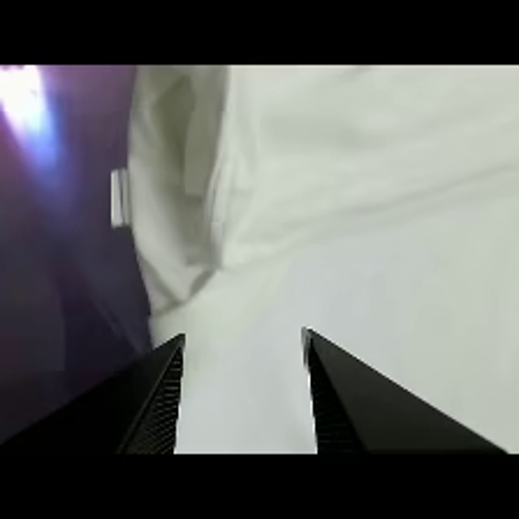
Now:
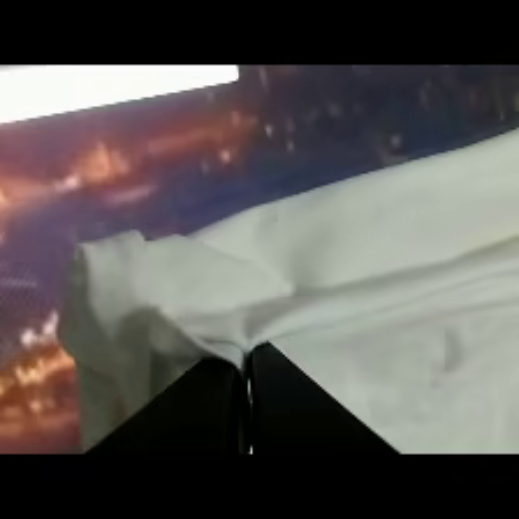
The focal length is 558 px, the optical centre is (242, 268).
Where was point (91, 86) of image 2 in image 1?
out of view
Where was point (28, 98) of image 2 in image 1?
out of view
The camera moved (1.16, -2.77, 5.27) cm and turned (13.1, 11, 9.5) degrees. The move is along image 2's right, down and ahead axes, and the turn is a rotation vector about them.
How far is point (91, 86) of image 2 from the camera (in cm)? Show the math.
Same point in image 1: out of view, so can't triangulate
Estimated depth ≈ 17.5 cm
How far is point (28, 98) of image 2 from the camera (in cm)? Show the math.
Same point in image 1: out of view, so can't triangulate
Estimated depth ≈ 16.6 cm
